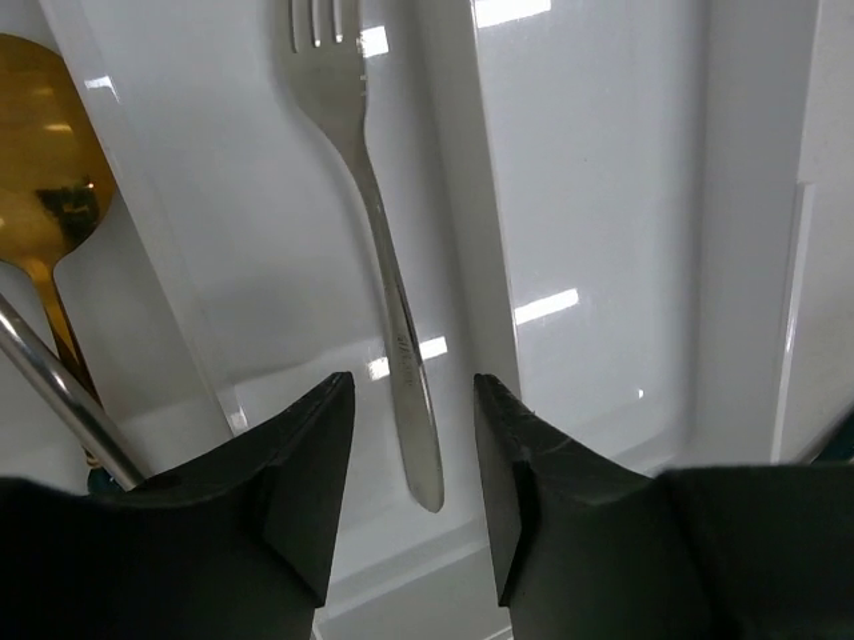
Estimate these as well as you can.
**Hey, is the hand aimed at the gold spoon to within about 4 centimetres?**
No

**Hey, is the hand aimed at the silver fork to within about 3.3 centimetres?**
No

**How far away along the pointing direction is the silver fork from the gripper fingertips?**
Approx. 5.3 centimetres

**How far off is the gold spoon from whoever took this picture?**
Approx. 11.4 centimetres

